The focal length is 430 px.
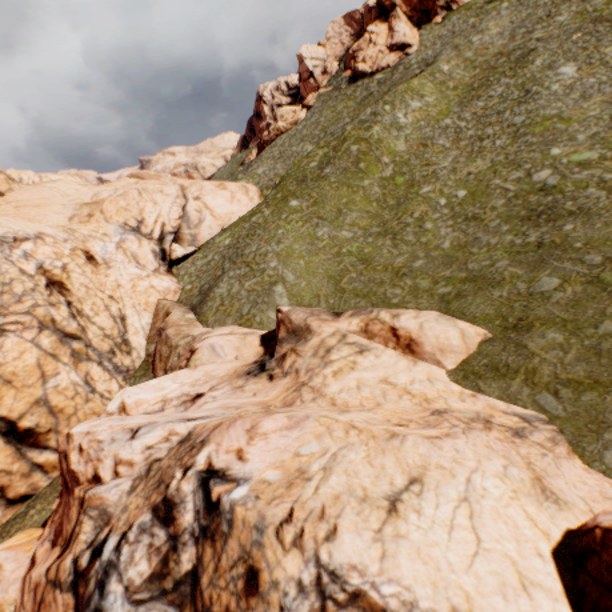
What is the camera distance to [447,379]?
18.7 metres

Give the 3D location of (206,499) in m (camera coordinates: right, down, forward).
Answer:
(-2.42, 4.68, 10.34)

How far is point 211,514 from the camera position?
10.1 meters

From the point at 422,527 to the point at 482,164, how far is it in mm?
33669

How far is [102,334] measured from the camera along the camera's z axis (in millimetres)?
29848

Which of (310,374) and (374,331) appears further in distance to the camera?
(374,331)

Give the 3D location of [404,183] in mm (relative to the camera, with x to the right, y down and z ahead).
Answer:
(8835, -10979, 38149)

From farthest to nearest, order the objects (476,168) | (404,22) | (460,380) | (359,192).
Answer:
(404,22)
(359,192)
(476,168)
(460,380)

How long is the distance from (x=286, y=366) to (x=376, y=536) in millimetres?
12051

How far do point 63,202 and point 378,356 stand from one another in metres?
34.5

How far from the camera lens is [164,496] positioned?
1093cm

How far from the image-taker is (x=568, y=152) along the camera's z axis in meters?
30.5

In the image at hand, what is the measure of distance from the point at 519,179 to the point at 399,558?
30172 mm

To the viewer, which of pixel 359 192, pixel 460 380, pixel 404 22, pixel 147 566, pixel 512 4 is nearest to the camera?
pixel 147 566

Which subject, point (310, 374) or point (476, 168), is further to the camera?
point (476, 168)

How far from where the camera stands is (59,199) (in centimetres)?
4026

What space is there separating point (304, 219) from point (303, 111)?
48.3 m

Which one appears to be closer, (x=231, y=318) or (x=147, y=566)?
(x=147, y=566)

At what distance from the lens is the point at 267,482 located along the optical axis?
10.0 m

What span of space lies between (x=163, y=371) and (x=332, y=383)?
15.1m

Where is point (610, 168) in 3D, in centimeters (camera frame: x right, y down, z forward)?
(1900, -858, 2664)

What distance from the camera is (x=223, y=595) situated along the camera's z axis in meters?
9.12

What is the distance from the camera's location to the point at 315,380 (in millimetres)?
18000
